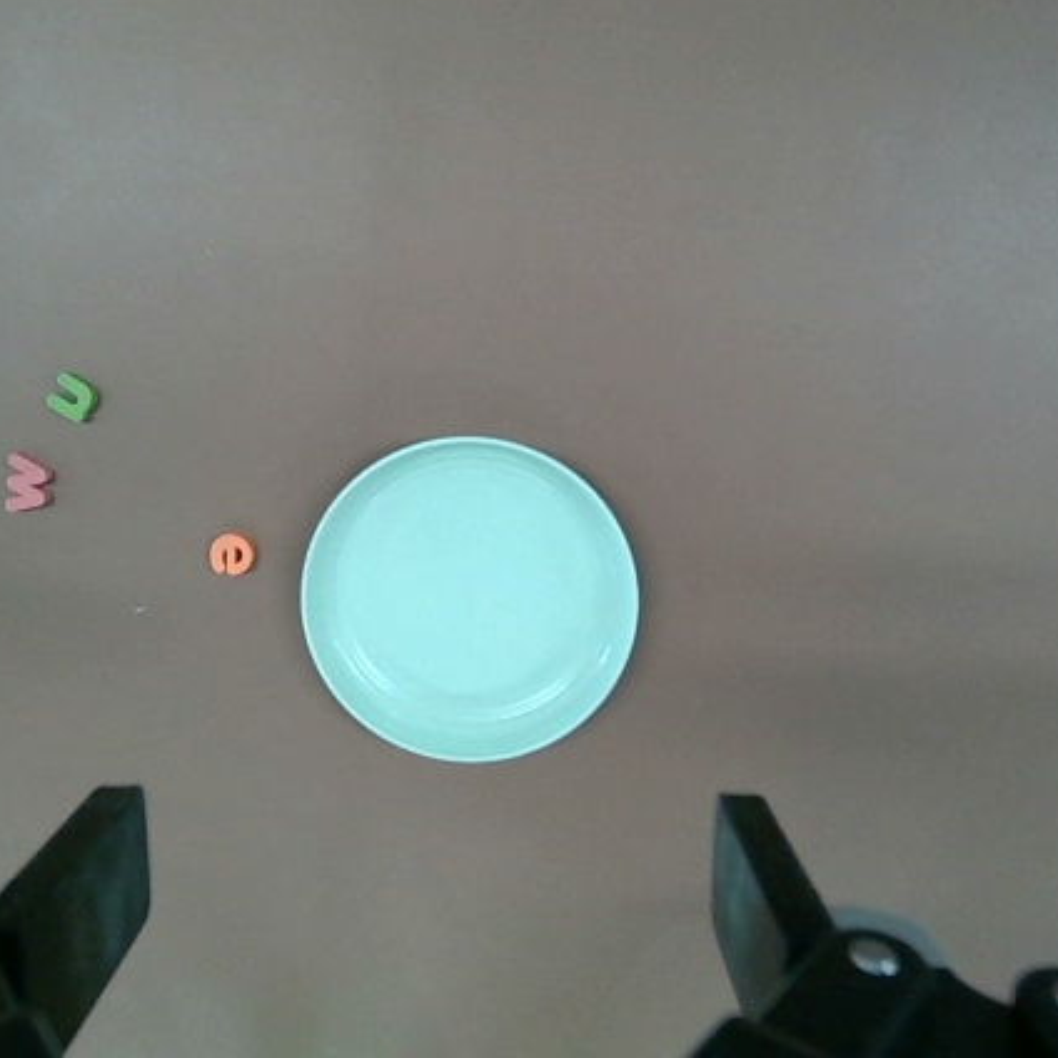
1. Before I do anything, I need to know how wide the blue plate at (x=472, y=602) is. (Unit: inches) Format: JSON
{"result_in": 7.8}
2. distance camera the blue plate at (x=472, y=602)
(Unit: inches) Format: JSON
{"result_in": 23.2}
